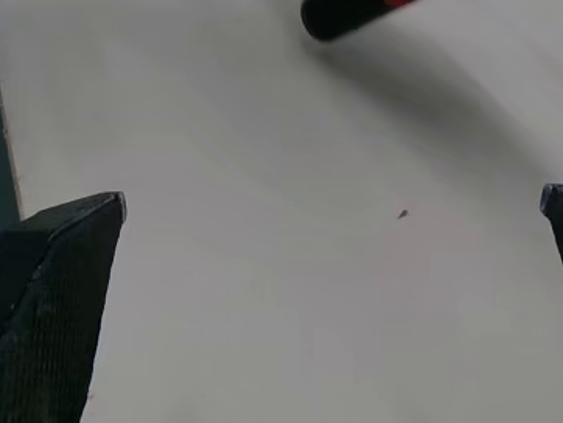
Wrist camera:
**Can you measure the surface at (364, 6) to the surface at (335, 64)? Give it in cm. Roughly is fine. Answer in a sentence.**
The vector from the surface at (364, 6) to the surface at (335, 64) has a length of 5 centimeters.

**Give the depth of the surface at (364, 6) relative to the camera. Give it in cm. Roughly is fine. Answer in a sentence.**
Measured from the camera, the surface at (364, 6) is 29 centimeters away.

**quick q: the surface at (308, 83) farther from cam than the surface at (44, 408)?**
yes

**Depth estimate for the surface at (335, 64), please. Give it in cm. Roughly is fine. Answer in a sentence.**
From the lens, the surface at (335, 64) is about 34 centimeters away.

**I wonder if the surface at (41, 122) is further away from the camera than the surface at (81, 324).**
yes

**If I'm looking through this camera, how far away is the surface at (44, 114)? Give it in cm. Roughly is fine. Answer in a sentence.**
The surface at (44, 114) is at a depth of 30 centimeters.

